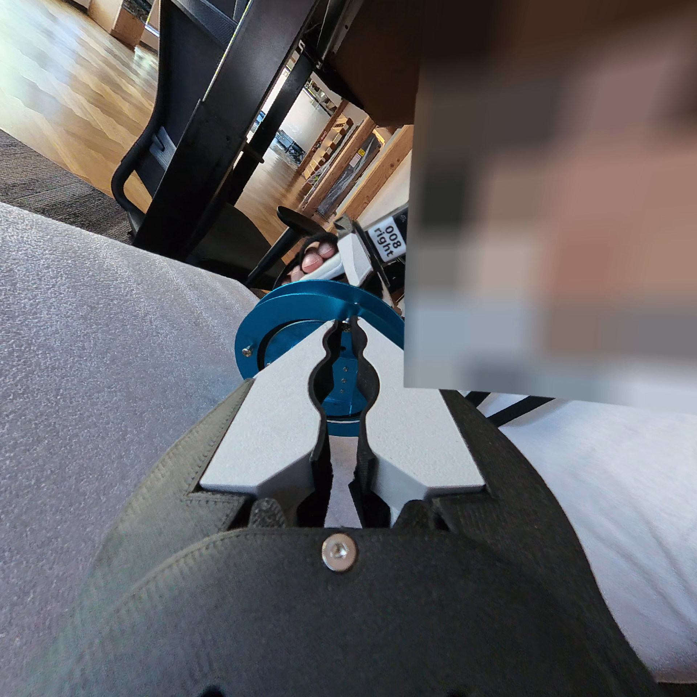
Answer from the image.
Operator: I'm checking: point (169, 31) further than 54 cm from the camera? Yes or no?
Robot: Yes
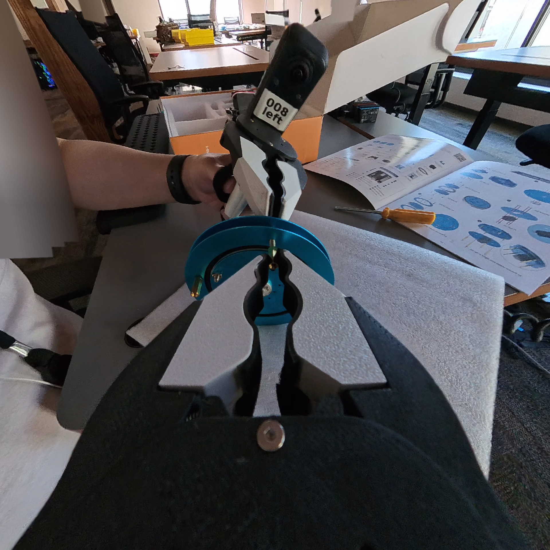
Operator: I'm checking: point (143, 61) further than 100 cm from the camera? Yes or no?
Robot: Yes
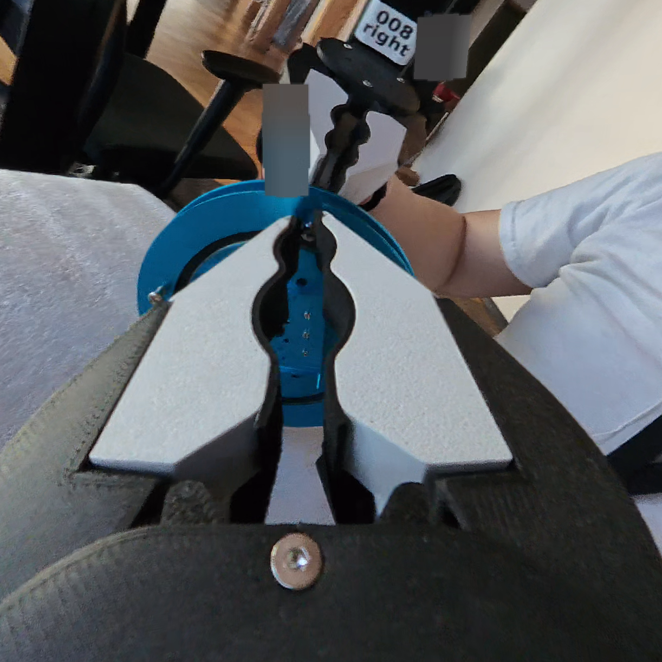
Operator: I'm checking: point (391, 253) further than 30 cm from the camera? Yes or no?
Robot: No
